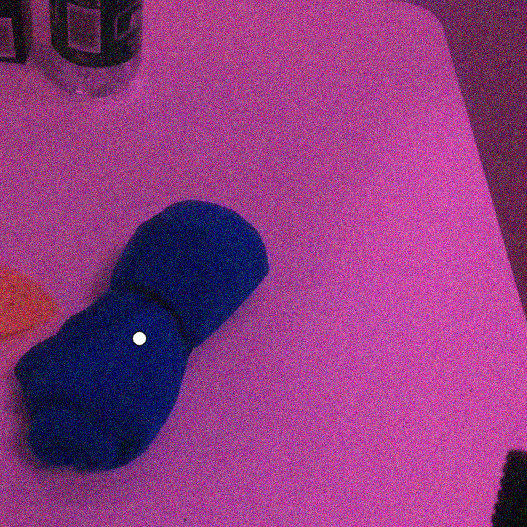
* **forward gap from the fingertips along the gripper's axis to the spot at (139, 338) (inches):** 9.4
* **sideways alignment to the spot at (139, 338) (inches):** 0.6 left
